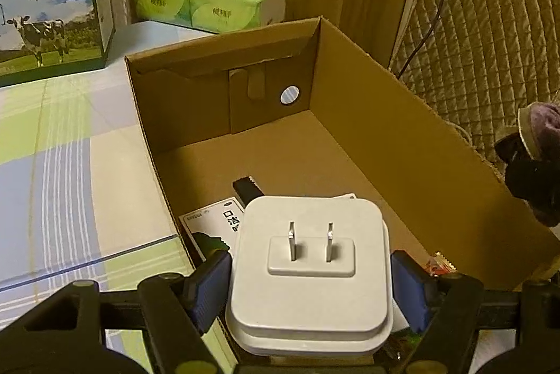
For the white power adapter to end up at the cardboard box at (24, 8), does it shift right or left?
Left.
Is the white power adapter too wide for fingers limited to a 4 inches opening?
Nope.
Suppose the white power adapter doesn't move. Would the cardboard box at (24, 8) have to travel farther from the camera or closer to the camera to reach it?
Closer.
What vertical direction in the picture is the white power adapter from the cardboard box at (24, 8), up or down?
Down.
